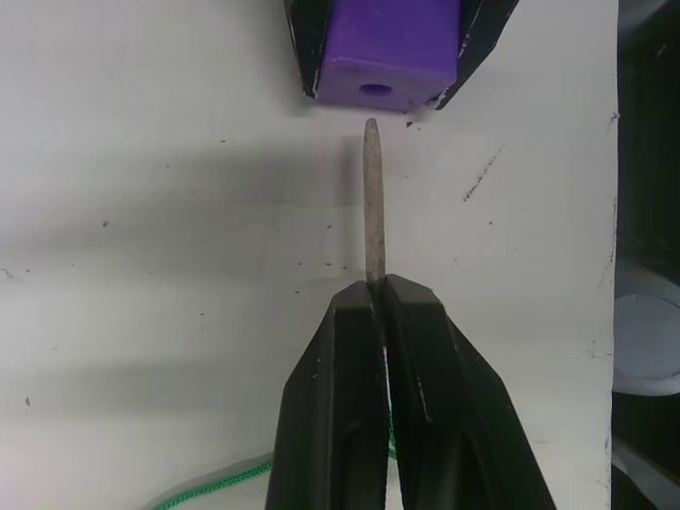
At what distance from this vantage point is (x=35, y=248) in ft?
0.350

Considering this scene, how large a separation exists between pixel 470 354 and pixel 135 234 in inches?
3.45

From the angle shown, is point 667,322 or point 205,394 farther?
point 667,322

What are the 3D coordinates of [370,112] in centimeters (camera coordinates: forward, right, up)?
(11.4, 0.8, 3.9)

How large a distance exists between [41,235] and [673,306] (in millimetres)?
324

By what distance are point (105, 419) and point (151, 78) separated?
0.091 m

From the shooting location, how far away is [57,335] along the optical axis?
0.353 ft

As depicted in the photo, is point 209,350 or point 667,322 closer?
point 209,350

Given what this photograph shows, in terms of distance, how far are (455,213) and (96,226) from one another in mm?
97

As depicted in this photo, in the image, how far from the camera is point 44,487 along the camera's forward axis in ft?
0.354

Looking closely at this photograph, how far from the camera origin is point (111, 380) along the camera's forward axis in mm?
109

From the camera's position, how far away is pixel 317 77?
0.309ft

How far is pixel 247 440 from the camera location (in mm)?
112

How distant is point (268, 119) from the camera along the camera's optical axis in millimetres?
112

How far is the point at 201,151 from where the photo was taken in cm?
10.9

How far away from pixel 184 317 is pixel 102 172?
1.70 inches

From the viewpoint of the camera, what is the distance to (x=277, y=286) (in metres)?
0.113

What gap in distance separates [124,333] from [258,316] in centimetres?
3.5

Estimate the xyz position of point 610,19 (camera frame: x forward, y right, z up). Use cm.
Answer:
(12.2, 8.0, 6.9)

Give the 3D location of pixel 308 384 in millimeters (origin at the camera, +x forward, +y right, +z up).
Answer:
(67, -5, -21)

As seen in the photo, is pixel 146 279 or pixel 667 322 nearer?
pixel 146 279
